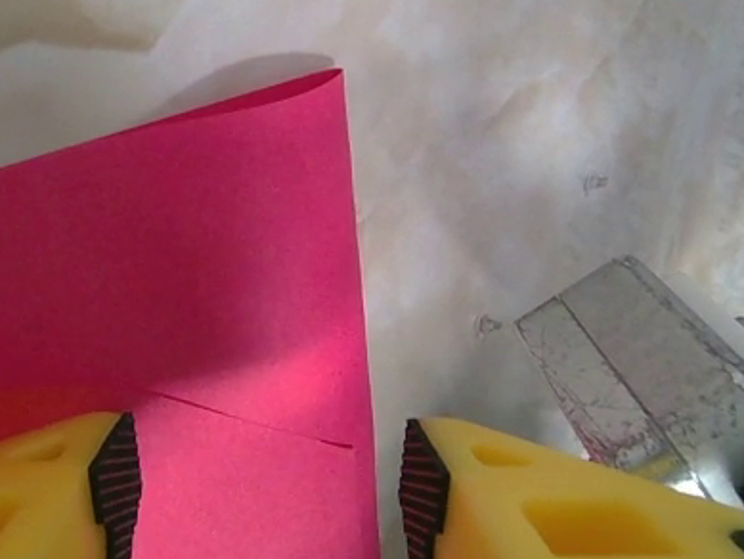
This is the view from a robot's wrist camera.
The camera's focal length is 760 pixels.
To be level with the pink sheet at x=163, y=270, the gripper must still advance 1.1 cm.
The lateral and vertical move bringing the gripper in line with the pink sheet is 1.3 cm left and 2.0 cm up.
